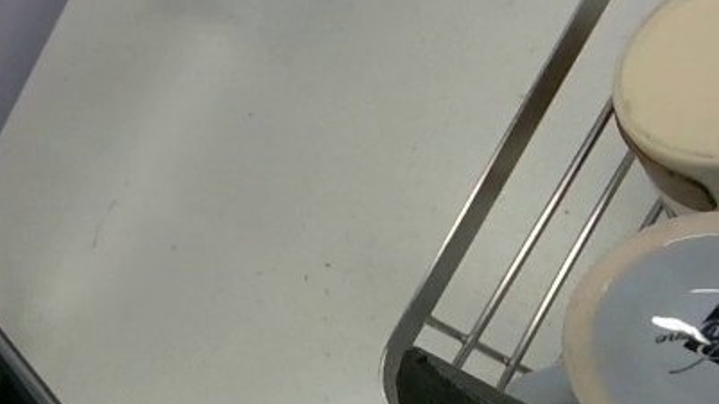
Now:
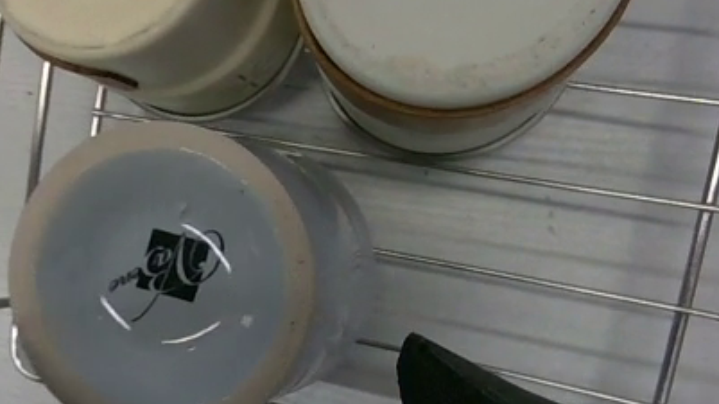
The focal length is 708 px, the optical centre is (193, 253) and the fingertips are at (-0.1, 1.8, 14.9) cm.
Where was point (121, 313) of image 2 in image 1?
[660, 362]
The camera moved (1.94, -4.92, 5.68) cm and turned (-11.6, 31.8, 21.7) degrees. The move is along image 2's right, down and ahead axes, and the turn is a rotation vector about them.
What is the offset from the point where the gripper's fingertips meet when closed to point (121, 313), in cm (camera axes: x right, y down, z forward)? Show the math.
Match in image 1: (660, 362)
Lens distortion: small
Corrected for the turn = (660, 362) rotated by (11.6, -31.8, -21.7) degrees = (202, 128)
Shift in y = 128 − 313 = -185 px
Pixels from centre = 128 − 253 = -125 px
Depth = (focal length × move down − pixels from centre × move ahead) ÷ shift = (708 × (-4.92) − (-125) × 5.68) ÷ (-185) = (-3483.36 − (-710)) ÷ (-185) = -2773.36 ÷ (-185) = 15.0 cm
Right of the camera = (x − centre x) × depth ÷ focal length = (121 − 193) × 15.0 ÷ 708 = -1.5 cm
Down from the camera = (y − centre y) × depth ÷ focal length = (313 − 253) × 15.0 ÷ 708 = 1.3 cm
From the fingertips = (right, down, depth) − fingertips = (-1.5, 1.3, 15.0) − (-0.1, 1.8, 14.9) = (-1.4, -0.5, 0.1) cm
Between the fingers? yes
